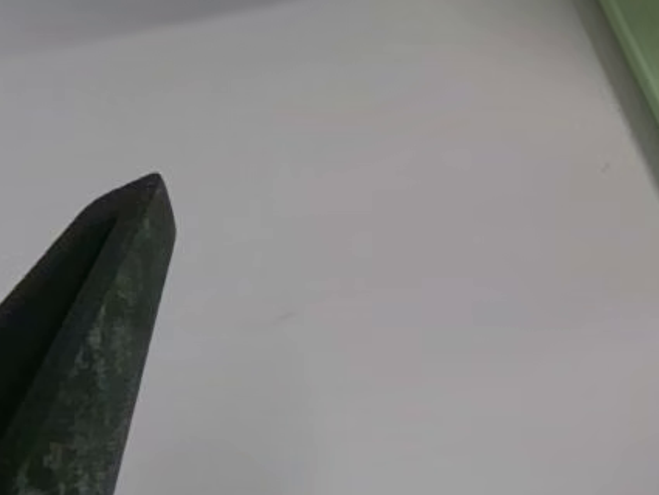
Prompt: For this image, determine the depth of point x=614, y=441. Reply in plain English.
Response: Approximately 11.9 in.

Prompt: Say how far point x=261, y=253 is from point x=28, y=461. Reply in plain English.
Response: Just about 10.1 in.

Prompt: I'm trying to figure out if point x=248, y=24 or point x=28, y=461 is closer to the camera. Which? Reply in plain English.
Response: Point x=28, y=461 is closer.

